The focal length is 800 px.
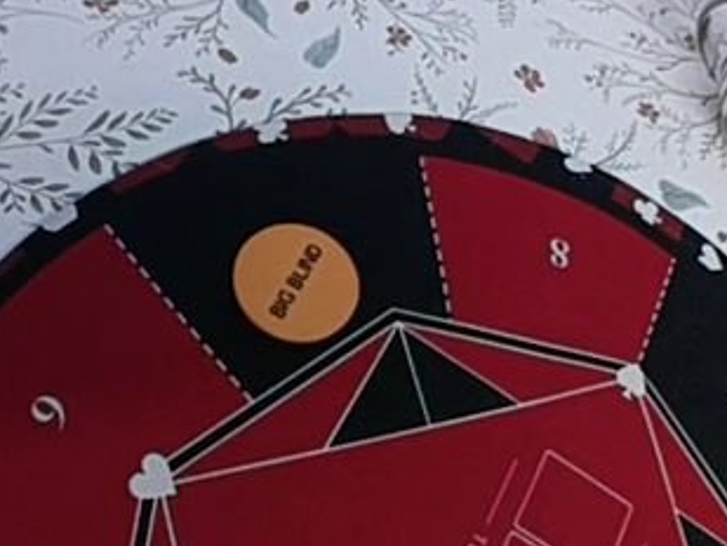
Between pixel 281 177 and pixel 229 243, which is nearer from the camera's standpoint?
pixel 229 243

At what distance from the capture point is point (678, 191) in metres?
0.399

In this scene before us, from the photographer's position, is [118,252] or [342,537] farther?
[118,252]

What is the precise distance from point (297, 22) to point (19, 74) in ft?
0.429

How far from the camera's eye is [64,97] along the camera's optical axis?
31.6 centimetres

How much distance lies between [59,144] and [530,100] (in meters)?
0.225

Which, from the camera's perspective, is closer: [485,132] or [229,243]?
[229,243]

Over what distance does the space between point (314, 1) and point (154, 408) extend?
217 mm

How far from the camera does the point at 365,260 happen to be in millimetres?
319

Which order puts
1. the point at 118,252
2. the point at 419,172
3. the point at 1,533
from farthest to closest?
the point at 419,172, the point at 118,252, the point at 1,533

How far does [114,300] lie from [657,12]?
37.5 centimetres

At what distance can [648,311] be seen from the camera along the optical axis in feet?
1.158

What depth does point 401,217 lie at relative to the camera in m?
0.333

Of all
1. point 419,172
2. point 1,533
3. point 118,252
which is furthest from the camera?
point 419,172

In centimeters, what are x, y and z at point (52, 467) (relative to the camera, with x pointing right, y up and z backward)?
(-10.4, -6.3, -24.9)

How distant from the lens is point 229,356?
28.5 cm

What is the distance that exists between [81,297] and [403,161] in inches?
5.85

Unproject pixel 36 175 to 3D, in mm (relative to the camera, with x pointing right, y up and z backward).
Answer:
(-127, 41, -297)

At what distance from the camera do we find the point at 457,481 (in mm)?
289

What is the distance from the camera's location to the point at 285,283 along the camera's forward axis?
302 millimetres

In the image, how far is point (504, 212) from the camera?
0.352m

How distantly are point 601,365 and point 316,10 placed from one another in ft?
0.696

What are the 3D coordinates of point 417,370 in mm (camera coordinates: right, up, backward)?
(21, -37, -304)
